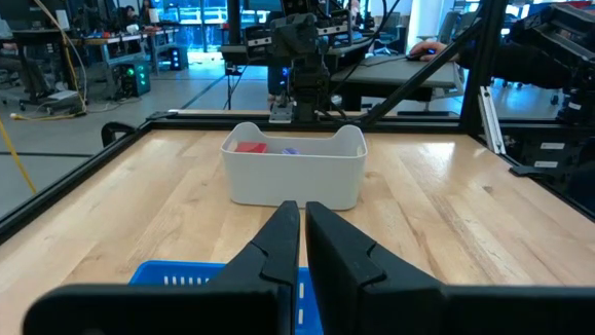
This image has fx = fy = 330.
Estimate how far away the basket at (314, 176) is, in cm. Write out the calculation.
Actual span ≈ 18.3 cm
Edges: (224, 164), (364, 168)
Span in the image = √((364 − 224)² + (168 − 164)²) = 140 px
Distance from the camera = focal length × actual span / span in the image = 330 × 18.3 / 140 = 43.1 cm
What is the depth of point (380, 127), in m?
0.766
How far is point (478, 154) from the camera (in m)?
0.638
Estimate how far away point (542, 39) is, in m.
0.743
